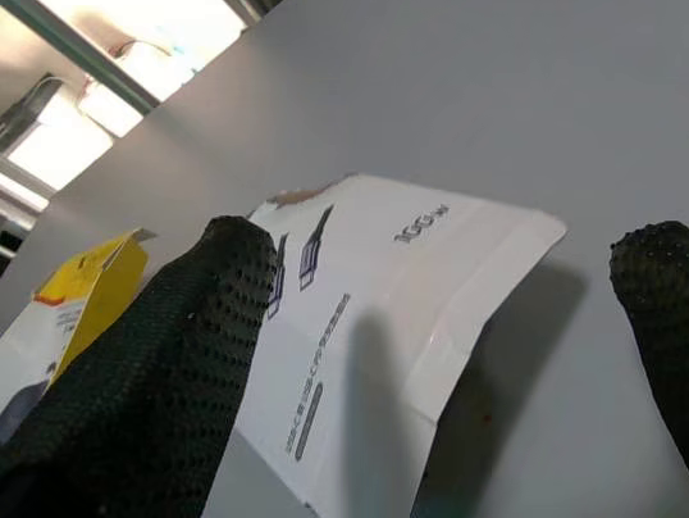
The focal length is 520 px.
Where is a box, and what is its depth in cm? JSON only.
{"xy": [393, 275], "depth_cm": 13.7}
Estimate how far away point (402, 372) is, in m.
0.12
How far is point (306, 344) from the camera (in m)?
0.14
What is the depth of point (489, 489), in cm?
13.0
